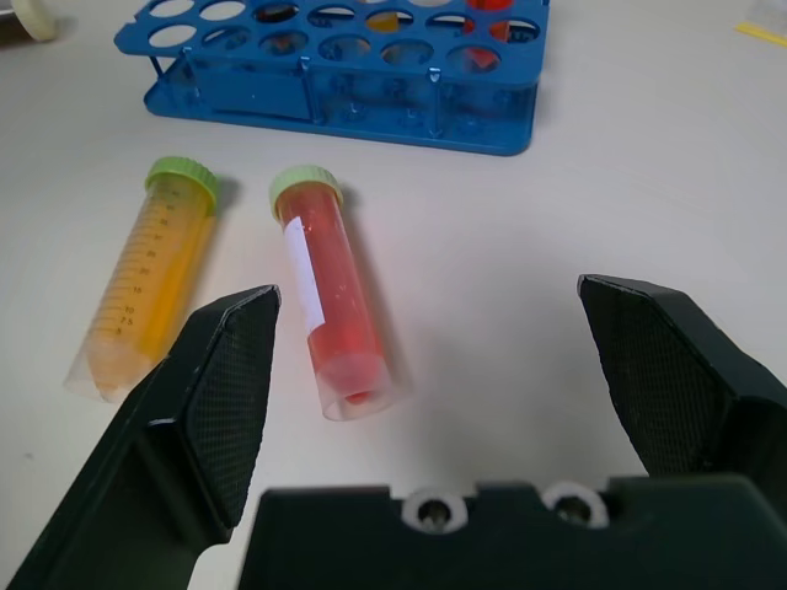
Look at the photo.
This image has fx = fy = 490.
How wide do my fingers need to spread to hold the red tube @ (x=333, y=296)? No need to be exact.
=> about 0.03m
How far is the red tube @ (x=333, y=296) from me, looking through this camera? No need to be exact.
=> about 0.20m
